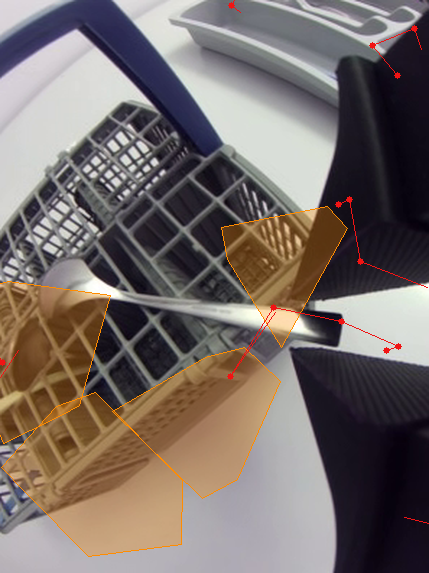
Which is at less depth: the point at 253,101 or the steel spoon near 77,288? That would be the steel spoon near 77,288.
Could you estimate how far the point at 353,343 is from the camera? It's 20.5 centimeters away.
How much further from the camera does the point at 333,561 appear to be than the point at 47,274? By about 2.8 centimeters.
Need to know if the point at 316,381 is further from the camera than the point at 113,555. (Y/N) N.
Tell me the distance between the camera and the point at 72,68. Roughly 46.4 centimeters from the viewpoint.
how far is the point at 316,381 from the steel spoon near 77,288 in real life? Roughly 10.1 centimeters in a straight line.
